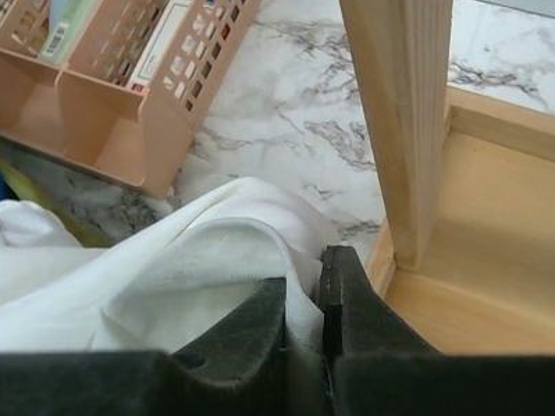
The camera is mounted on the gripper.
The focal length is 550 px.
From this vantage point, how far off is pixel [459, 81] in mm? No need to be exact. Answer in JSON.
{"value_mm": 460}
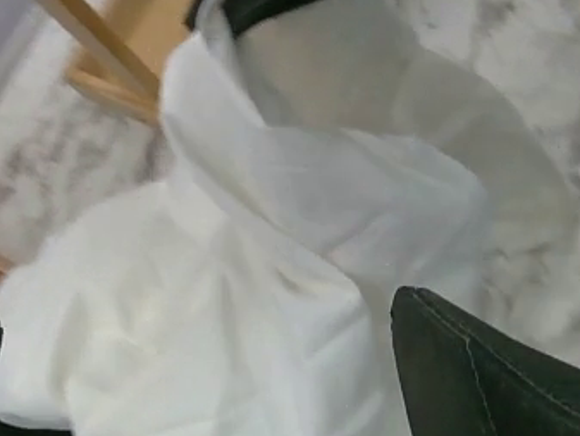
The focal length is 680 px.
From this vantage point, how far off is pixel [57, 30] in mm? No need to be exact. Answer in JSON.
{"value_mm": 789}
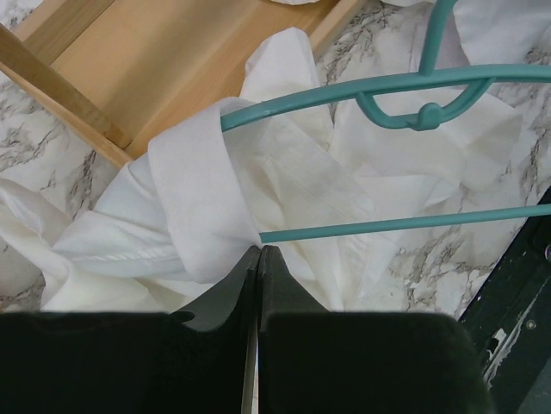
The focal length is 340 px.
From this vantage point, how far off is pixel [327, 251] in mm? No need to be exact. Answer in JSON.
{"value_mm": 318}
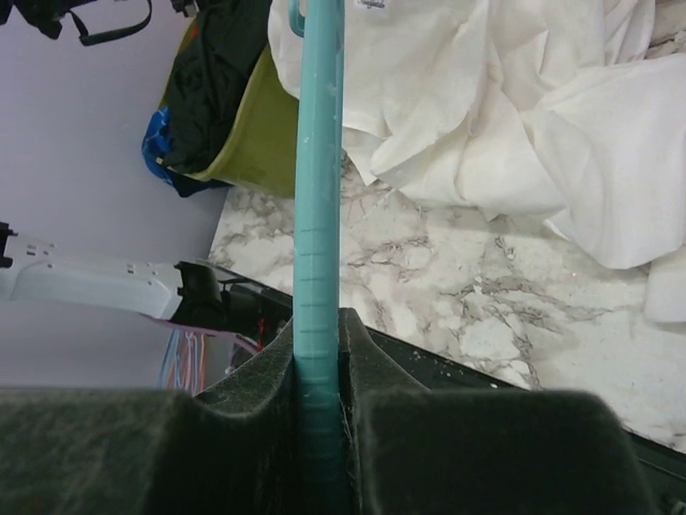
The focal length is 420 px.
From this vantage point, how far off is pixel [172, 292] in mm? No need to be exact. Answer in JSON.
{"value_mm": 549}
